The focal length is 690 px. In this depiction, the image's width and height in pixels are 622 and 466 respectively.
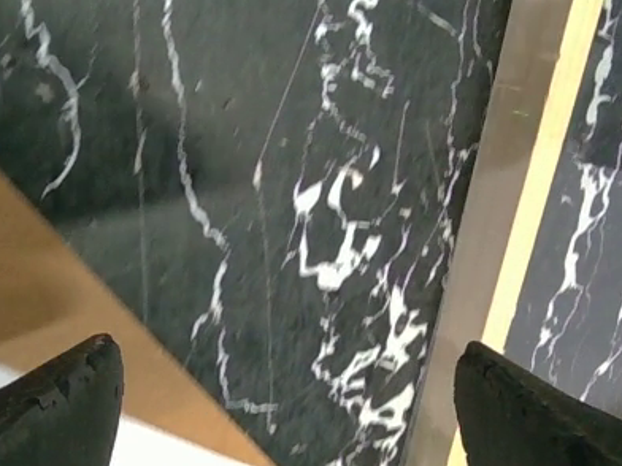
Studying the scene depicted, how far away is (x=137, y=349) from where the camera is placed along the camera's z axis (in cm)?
17.3

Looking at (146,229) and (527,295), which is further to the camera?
(527,295)

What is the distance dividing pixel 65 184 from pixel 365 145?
84 millimetres

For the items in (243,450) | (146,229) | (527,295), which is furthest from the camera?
(527,295)

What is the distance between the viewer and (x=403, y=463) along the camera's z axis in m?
0.290

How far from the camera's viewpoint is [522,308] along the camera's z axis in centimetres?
28.9

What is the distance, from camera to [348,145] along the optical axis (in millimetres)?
192

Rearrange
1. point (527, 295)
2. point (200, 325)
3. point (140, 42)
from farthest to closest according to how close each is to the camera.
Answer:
point (527, 295) → point (200, 325) → point (140, 42)

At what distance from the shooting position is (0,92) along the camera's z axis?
0.436ft

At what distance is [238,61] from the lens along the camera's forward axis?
16.1 cm

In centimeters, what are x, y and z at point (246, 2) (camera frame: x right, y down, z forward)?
(-1.4, -5.1, 15.6)

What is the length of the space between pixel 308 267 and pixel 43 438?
0.112m

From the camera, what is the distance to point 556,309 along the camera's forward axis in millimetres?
307

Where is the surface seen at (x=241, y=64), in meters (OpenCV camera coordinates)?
(-0.016, -0.039, 0.162)

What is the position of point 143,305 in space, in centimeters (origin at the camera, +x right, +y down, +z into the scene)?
(-4.3, 1.9, 17.5)

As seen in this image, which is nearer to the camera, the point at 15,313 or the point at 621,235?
the point at 15,313

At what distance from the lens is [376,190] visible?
0.207 metres

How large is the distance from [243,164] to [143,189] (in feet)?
0.088

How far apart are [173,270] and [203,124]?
3.9cm

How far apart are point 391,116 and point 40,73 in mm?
98

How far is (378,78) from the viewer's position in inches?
7.39

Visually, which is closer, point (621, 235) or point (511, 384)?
point (511, 384)

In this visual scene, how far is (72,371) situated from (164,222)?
0.058 meters
